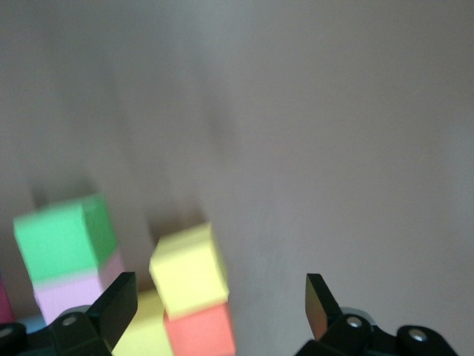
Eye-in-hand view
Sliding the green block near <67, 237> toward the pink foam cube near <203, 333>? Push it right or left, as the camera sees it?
Right.

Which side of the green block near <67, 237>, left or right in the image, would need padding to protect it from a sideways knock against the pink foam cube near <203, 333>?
Right.

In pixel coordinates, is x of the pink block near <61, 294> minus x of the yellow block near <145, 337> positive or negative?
Negative.

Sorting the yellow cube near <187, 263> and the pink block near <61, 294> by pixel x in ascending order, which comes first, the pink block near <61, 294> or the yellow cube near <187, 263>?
The pink block.

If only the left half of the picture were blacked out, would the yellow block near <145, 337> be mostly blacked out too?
Yes.

